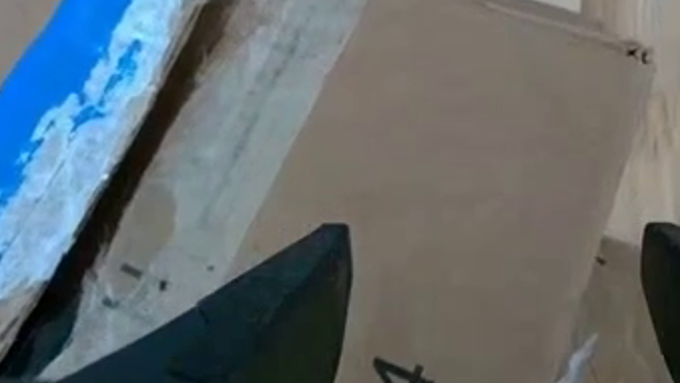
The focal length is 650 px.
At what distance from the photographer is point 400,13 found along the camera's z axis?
0.472 ft

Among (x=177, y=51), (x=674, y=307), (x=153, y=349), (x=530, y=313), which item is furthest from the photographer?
(x=177, y=51)

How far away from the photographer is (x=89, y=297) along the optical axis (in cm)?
13.9

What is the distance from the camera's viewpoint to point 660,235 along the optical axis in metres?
0.096

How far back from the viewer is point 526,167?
0.417 feet

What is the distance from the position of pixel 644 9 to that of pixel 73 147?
26.2cm

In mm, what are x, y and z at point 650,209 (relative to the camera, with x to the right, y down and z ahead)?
(134, 8, 264)

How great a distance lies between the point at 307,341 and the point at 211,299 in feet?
0.044

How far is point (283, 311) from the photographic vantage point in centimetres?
7.6

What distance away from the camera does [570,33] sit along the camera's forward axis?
0.134 meters

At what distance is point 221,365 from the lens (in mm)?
64

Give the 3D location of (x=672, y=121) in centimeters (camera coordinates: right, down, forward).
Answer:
(15.1, -3.1, 27.4)

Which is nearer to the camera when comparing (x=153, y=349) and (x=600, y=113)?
(x=153, y=349)

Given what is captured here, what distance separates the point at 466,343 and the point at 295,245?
1.67 inches

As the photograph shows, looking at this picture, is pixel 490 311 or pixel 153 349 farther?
pixel 490 311

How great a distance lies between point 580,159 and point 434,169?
0.097ft

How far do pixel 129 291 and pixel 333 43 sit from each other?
66 mm

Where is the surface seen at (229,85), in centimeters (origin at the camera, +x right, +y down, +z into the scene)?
(-2.4, -2.3, 14.6)

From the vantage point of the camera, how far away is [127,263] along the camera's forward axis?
139mm

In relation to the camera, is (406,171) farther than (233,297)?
Yes

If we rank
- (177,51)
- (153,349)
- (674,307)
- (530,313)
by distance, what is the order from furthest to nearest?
(177,51), (530,313), (674,307), (153,349)

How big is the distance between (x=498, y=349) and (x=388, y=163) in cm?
4.3

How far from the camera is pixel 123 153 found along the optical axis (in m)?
0.146
